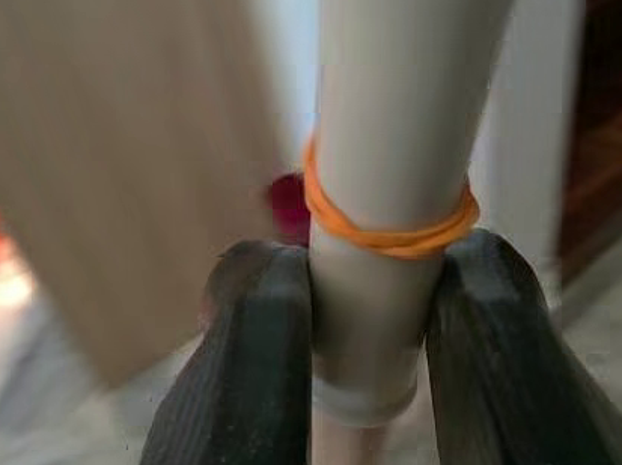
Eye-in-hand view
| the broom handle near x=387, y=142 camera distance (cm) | 6.8 |
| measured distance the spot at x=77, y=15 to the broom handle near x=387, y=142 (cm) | 85.3 |
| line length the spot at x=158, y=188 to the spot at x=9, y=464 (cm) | 53.5 |
